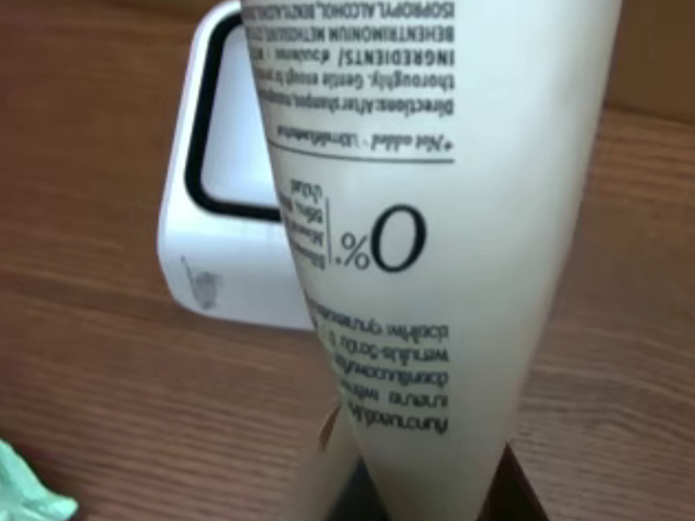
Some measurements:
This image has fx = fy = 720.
Depth to pixel (638, 232), please.
0.347 meters

Report the point-to-point distance between pixel (629, 122) and pixel (239, 268).
0.227 meters

how much further is pixel (629, 122) than pixel (276, 460) from the cam
0.061 meters

Say which is more distant from the camera: pixel (170, 29) or pixel (239, 268).
pixel (170, 29)

pixel (14, 14) vs pixel (506, 252), which is further away
pixel (14, 14)

Pixel (506, 252) and pixel (170, 29): distance?
0.386 meters

